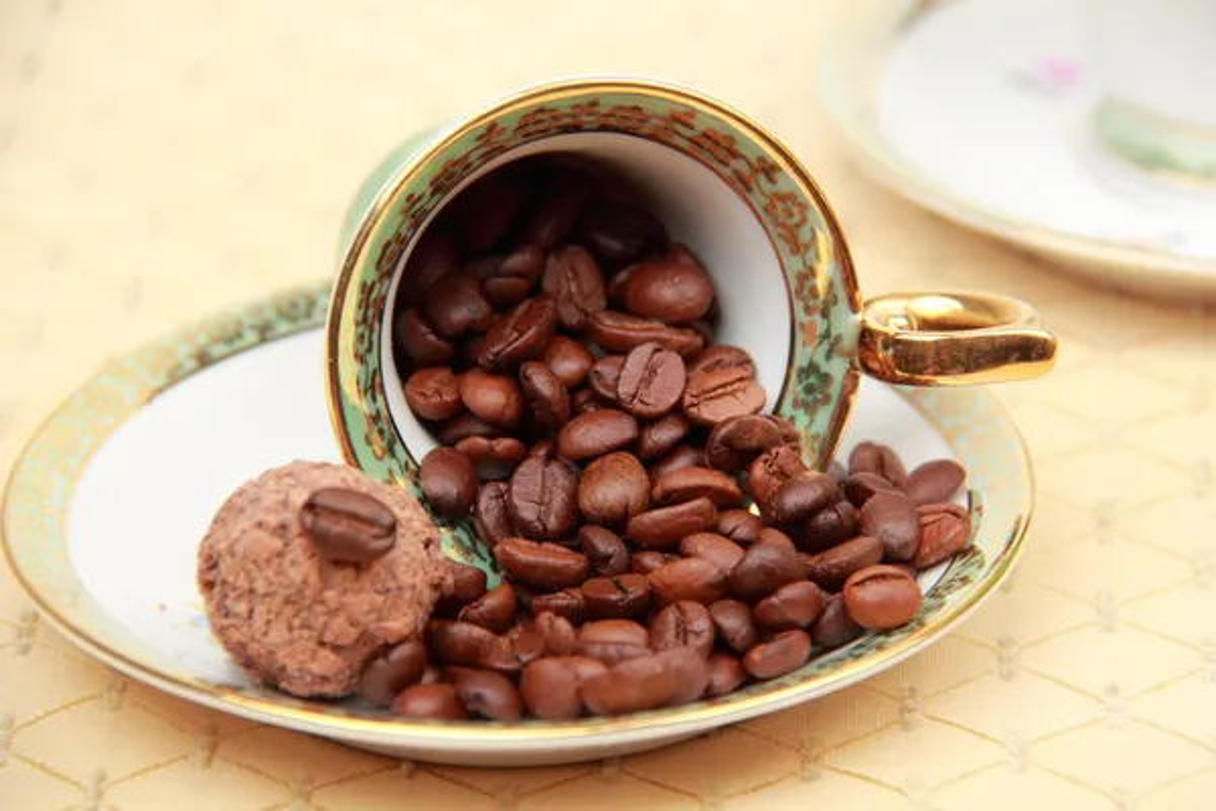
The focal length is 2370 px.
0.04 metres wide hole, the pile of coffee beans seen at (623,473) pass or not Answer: no
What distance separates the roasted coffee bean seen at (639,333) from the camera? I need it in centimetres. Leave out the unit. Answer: 26.4
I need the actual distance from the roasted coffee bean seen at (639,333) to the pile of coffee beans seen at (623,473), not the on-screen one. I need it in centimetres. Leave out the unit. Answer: 1.9
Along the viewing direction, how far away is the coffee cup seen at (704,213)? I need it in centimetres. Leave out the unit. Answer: 27.5
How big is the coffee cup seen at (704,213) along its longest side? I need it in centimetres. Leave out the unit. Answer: 7.8
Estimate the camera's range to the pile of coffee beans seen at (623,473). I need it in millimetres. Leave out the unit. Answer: 253
